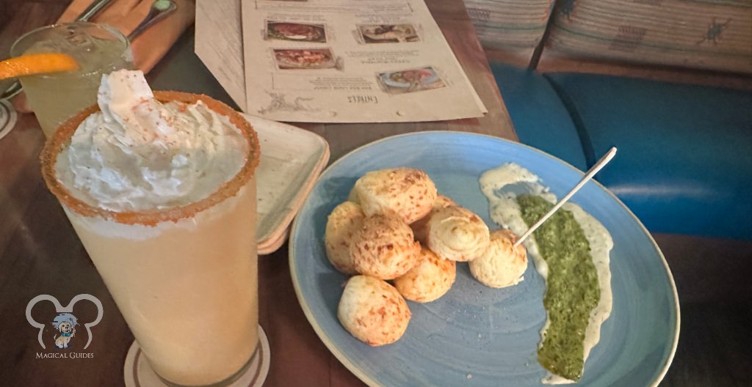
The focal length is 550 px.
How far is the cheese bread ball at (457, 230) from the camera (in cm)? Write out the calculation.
Opposite edges: (425, 232), (490, 232)
True size ~ 6.8 cm
Size in the image = 490 - 425 = 65 px
Distance from the camera = focal length * true size / size in the image = 550 * 6.8 / 65 = 57.5 cm
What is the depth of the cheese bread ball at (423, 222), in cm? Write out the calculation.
Opposite edges: (448, 197), (415, 239)
True size ~ 6.0 cm
Size in the image = sqrt((448 - 415)**2 + (239 - 197)**2) = 53 px
Distance from the camera = focal length * true size / size in the image = 550 * 6.0 / 53 = 62.3 cm
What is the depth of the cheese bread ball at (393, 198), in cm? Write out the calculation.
Opposite edges: (353, 185), (435, 201)
True size ~ 9.2 cm
Size in the image = sqrt((435 - 353)**2 + (201 - 185)**2) = 84 px
Distance from the camera = focal length * true size / size in the image = 550 * 9.2 / 84 = 60.2 cm
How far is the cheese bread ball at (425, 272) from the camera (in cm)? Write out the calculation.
Opposite edges: (444, 259), (409, 300)
True size ~ 5.6 cm
Size in the image = sqrt((444 - 409)**2 + (300 - 259)**2) = 54 px
Distance from the camera = focal length * true size / size in the image = 550 * 5.6 / 54 = 57.0 cm
